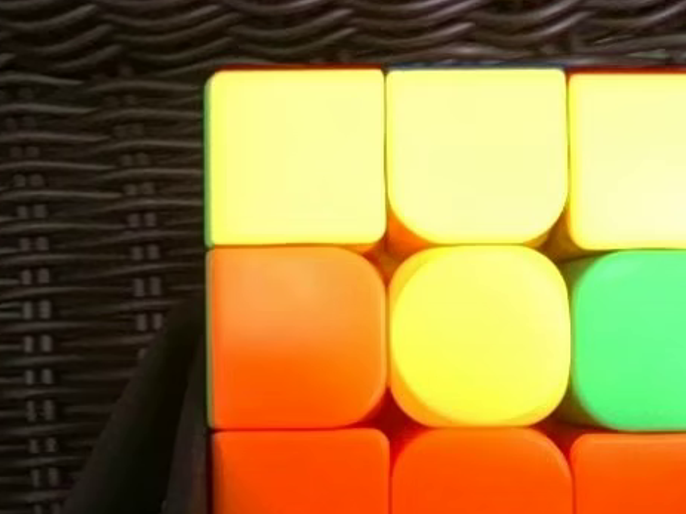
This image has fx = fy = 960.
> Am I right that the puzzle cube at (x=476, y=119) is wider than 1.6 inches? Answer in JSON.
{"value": false}
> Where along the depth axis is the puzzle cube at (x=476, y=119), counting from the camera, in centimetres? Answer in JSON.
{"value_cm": 10.8}
